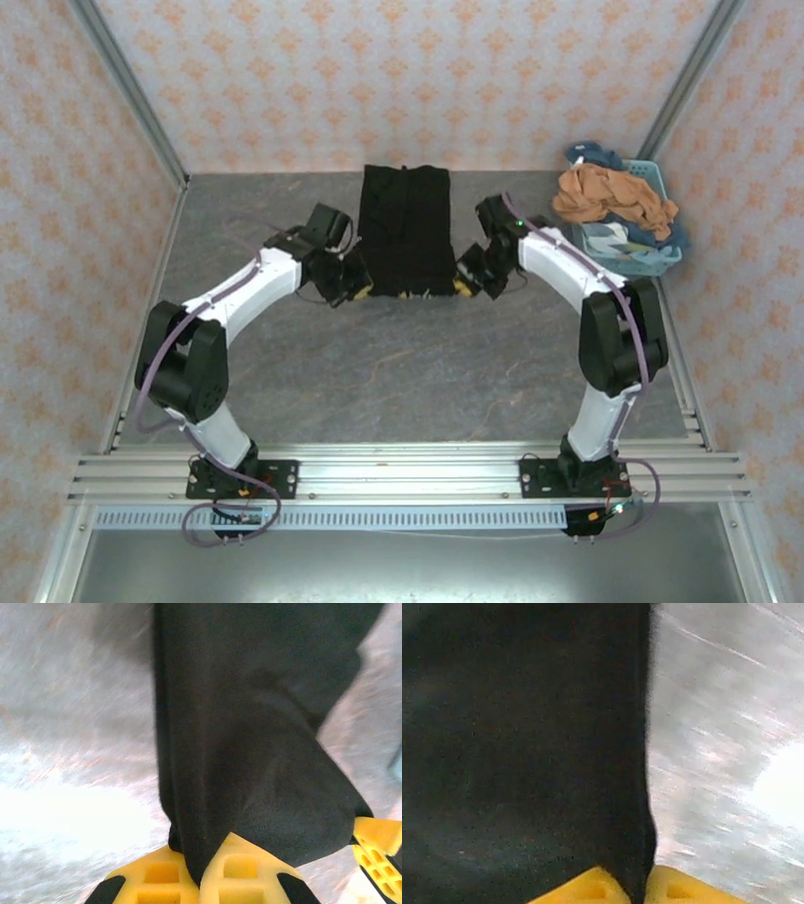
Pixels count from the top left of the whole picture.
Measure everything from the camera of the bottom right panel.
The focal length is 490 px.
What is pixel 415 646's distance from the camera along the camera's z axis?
200 mm

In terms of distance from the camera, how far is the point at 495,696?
19.4 centimetres

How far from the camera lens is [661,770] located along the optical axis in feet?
0.634

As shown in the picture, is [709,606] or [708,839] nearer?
[709,606]

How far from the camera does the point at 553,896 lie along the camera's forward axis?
0.264ft

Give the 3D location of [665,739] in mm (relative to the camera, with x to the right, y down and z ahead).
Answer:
(24, -6, 183)

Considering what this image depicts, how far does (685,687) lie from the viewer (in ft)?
0.541

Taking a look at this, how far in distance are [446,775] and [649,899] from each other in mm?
158

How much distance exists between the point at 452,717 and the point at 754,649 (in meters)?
0.126

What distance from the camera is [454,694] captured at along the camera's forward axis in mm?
203

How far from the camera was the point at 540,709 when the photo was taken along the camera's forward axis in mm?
188

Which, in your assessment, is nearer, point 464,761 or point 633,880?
point 633,880

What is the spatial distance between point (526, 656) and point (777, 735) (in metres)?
0.094

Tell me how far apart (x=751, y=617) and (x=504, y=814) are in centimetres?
12.6

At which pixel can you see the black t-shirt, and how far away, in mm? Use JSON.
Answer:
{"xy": [436, 686], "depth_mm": 205}

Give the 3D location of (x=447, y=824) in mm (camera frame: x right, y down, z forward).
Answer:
(-67, 30, 221)

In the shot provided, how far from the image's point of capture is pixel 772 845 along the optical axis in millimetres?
189

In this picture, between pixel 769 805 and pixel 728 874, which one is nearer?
pixel 769 805
